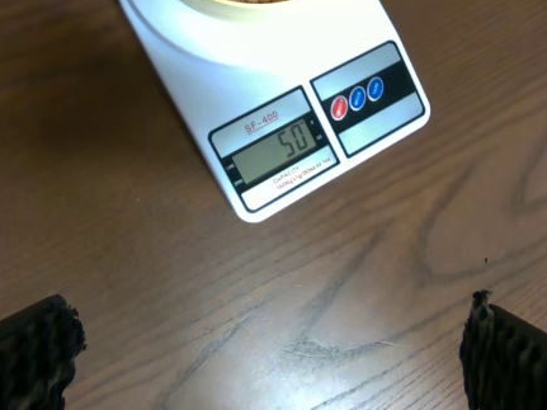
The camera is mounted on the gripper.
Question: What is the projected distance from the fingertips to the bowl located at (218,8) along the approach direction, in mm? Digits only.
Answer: 147

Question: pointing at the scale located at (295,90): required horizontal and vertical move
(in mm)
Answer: right 12 and up 10

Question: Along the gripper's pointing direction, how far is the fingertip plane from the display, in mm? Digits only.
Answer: 169

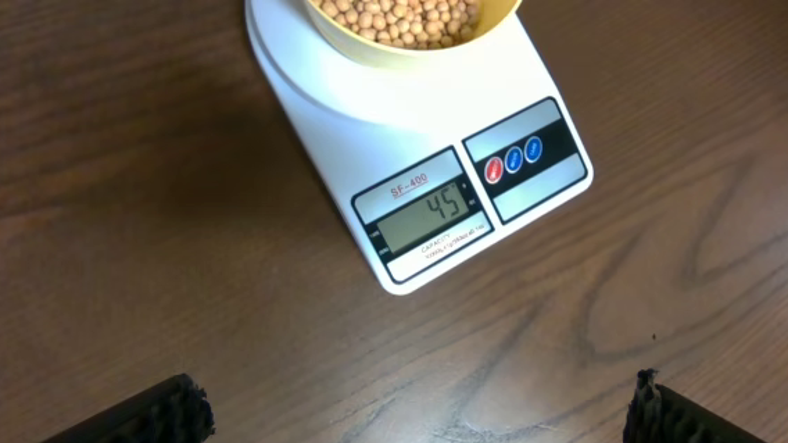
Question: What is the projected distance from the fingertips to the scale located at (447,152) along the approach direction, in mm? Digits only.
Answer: 185

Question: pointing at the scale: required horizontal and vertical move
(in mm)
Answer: right 15 and up 9

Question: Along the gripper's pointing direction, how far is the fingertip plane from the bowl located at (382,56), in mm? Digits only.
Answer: 149

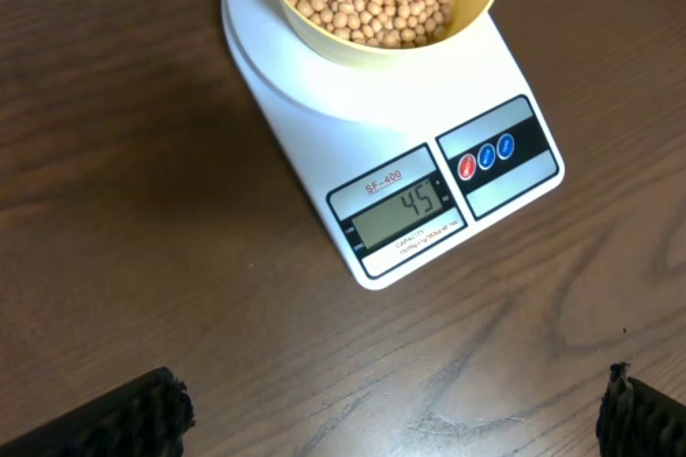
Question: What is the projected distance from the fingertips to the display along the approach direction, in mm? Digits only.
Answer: 169

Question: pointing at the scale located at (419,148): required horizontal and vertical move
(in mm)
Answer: right 12 and up 10

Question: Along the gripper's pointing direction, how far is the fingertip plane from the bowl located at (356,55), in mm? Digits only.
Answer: 144

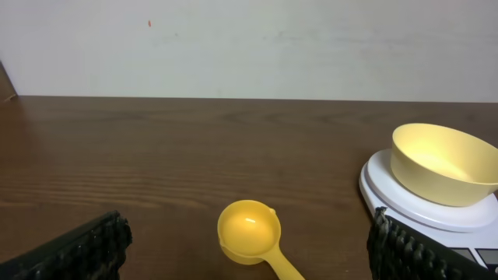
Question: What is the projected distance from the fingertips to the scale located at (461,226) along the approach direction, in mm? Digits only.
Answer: 125

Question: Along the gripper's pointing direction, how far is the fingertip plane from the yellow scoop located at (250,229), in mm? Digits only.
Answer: 136

